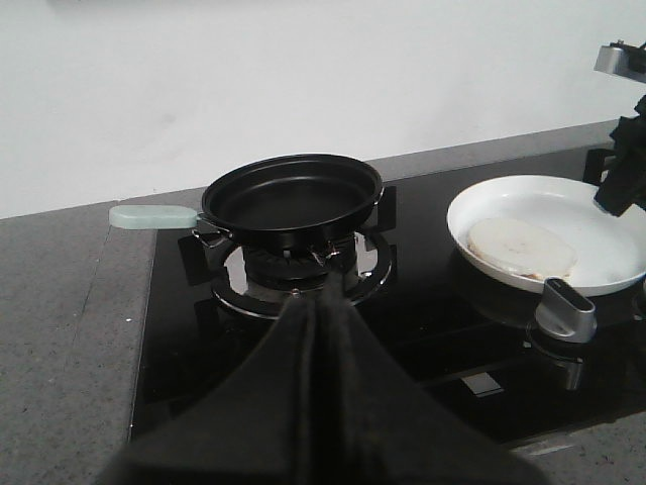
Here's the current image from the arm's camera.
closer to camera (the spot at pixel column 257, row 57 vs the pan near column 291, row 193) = pan near column 291, row 193
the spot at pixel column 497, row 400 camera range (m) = 0.330
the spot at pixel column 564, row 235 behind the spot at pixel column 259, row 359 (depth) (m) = 0.412
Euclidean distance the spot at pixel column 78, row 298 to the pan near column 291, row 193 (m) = 0.232
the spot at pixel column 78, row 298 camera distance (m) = 0.486
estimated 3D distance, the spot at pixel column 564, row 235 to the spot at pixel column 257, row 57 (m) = 0.434
